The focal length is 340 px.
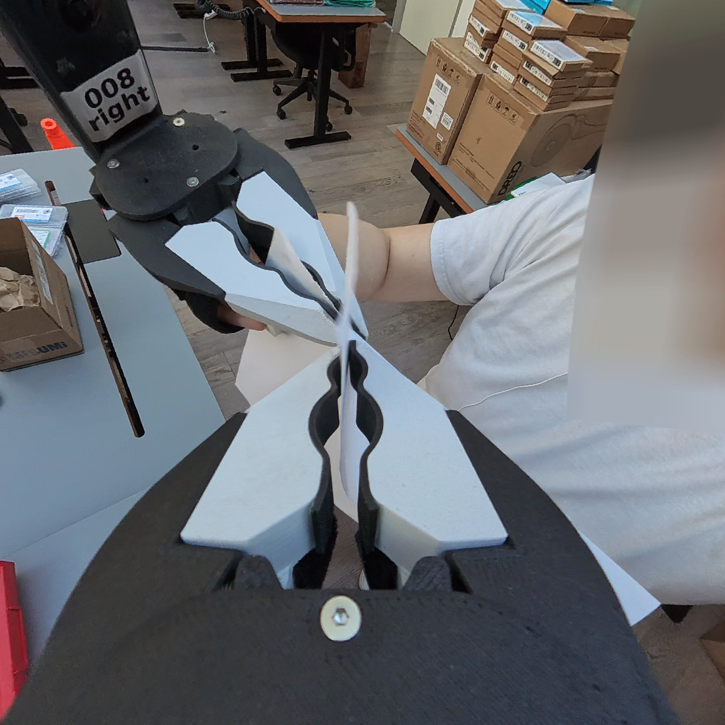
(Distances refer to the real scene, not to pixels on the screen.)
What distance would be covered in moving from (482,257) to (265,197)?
12.12 inches

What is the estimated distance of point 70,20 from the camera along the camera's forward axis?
0.12 m

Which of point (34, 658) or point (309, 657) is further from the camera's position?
point (34, 658)

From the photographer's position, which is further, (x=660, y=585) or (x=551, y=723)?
(x=660, y=585)

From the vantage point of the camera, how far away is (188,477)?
0.07 m

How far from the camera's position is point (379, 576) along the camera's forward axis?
1.328 ft

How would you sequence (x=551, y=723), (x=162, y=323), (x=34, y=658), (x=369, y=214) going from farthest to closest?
(x=369, y=214)
(x=162, y=323)
(x=34, y=658)
(x=551, y=723)

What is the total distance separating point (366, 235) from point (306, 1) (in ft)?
8.72

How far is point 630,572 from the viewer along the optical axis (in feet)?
1.02

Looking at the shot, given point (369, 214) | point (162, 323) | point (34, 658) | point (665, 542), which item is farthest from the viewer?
point (369, 214)

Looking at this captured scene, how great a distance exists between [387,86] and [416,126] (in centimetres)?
258.3

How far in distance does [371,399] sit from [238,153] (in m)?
0.16

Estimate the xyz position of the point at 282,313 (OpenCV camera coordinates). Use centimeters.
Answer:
(-3.7, -2.2, 15.5)

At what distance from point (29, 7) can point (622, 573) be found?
0.35 meters

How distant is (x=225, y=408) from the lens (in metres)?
1.56

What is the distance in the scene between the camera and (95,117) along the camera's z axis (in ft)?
0.52

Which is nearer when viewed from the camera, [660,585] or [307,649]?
[307,649]

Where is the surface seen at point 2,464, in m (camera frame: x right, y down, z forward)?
(-0.702, 0.197, 0.636)

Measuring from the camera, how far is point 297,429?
0.09 m

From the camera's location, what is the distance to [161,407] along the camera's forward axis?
2.486ft

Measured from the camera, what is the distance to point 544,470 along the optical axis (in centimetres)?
34.6

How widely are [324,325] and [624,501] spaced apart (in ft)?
1.03

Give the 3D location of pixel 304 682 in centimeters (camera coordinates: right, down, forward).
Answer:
(-0.8, 4.1, 4.2)
